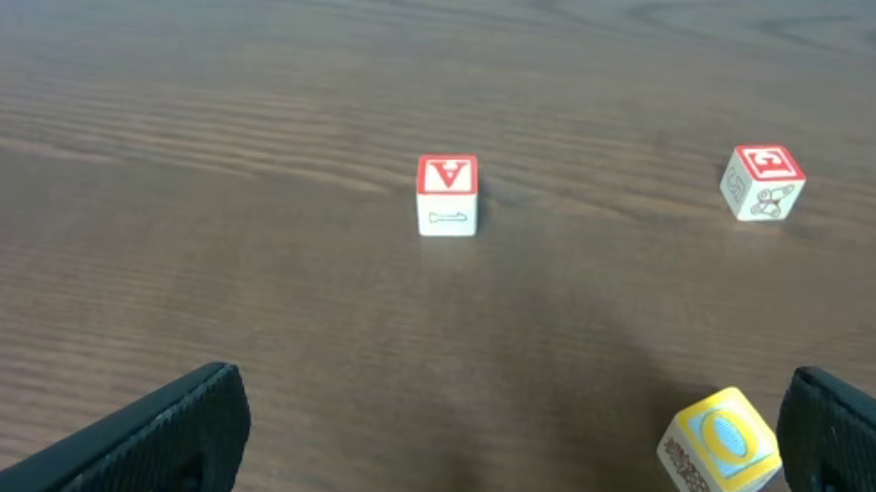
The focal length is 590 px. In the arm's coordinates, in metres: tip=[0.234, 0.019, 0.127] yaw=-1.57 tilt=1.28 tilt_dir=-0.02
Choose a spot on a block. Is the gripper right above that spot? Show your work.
Block: at (717, 449)
Where the gripper would land: below the picture
Error right in the picture ~ 0.080 m
Error up in the picture ~ 0.040 m
Picture right, in the arm's axes = (cos(yaw), sin(yaw)) = (cos(-1.57), sin(-1.57)) = (0.001, -1.000)
Picture up, in the arm's axes = (-sin(yaw), cos(yaw)) = (1.000, 0.001)
Move = error right * picture right + error up * picture up = 0.080 * (0.001, -1.000) + 0.040 * (1.000, 0.001) = (0.040, -0.080) m
Goal = tip + move = (0.234, 0.019) + (0.040, -0.080) = (0.274, -0.061) m
Distance to move = sqrt(0.040**2 + (-0.080)**2) = 0.089 m
Lined up (within 0.02 m)? 0.089 >= 0.02, so no
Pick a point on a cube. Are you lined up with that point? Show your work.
Cube: at (446, 173)
Where the gripper would land: below the picture
Error right in the picture ~ -0.026 m
Error up in the picture ~ 0.178 m
Picture right, in the arm's axes = (cos(yaw), sin(yaw)) = (cos(-1.57), sin(-1.57)) = (0.001, -1.000)
Picture up, in the arm's axes = (-sin(yaw), cos(yaw)) = (1.000, 0.001)
Move = error right * picture right + error up * picture up = -0.026 * (0.001, -1.000) + 0.178 * (1.000, 0.001) = (0.178, 0.026) m
Goal = tip + move = (0.234, 0.019) + (0.178, 0.026) = (0.412, 0.045) m
Distance to move = sqrt(0.178**2 + 0.026**2) = 0.180 m
Lined up (within 0.02 m)? 0.180 >= 0.02, so no
